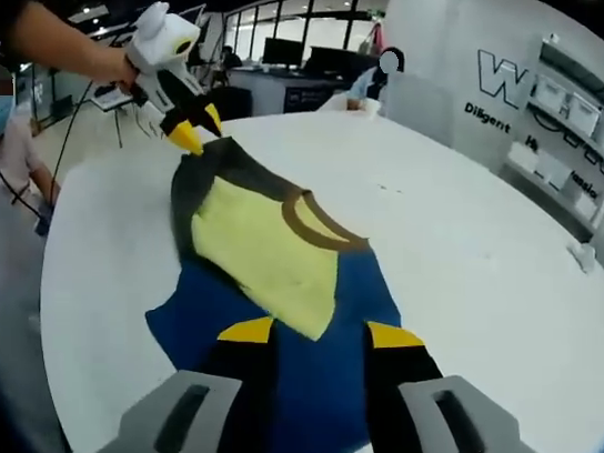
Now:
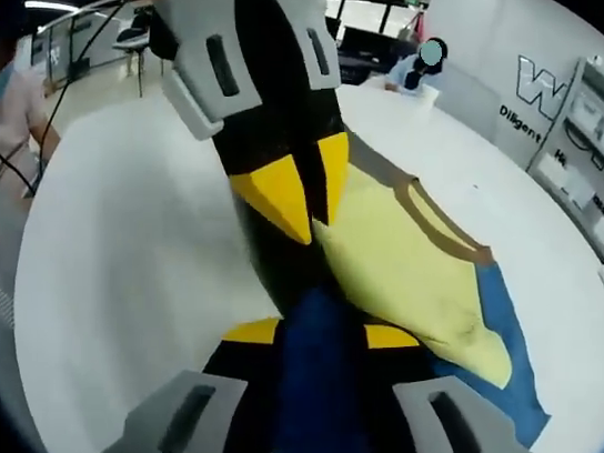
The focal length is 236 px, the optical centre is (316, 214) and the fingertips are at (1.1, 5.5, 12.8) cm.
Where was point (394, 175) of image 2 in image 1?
[287, 191]
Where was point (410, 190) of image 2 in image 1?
[298, 201]
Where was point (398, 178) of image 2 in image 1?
[290, 192]
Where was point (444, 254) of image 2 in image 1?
[311, 247]
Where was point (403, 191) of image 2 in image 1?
[290, 203]
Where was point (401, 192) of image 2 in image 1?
[288, 204]
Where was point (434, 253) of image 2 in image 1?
[298, 245]
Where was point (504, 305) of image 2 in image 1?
[370, 283]
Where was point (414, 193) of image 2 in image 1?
[301, 203]
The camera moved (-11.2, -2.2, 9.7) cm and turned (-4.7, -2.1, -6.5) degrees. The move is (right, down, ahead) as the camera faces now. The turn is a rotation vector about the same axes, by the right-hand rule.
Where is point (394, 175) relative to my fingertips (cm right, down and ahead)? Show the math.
Match in image 1: (287, 191)
Lens distortion: small
With the camera's turn undone = (287, 191) rotated by (4.7, 2.1, 6.5) degrees = (299, 169)
Parallax in x = 299 - 394 = -95 px
Pixels from centre = 299 - 316 = -17 px
Depth = (focal length * move right - pixels from centre * move ahead) / parallax = (236 * (-11.2) - (-17) * 9.7) / (-95) = (-2643.2 - (-164.9)) / (-95) = -2478.3 / (-95) = 26.1 cm
Right of the camera ≈ 9.1 cm
Down from the camera ≈ -4.5 cm
From the fingertips = (right, down, depth) - fingertips = (9.1, -4.5, 26.1) - (1.1, 5.5, 12.8) = (8.0, -10.0, 13.3) cm
Would the fingertips close on that exact spot? no
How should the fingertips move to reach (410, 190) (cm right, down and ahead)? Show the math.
Match in image 1: (298, 201)
Lens distortion: small
With the camera's turn undone = (298, 201) rotated by (4.7, 2.1, 6.5) degrees = (309, 180)
Parallax in x = 309 - 410 = -101 px
Pixels from centre = 309 - 316 = -7 px
Depth = (focal length * move right - pixels from centre * move ahead) / parallax = (236 * (-11.2) - (-7) * 9.7) / (-101) = (-2643.2 - (-67.9)) / (-101) = -2575.3 / (-101) = 25.5 cm
Right of the camera ≈ 10.7 cm
Down from the camera ≈ -2.7 cm
From the fingertips = (right, down, depth) - fingertips = (10.7, -2.7, 25.5) - (1.1, 5.5, 12.8) = (9.6, -8.2, 12.7) cm
Would the fingertips close on that exact spot? no
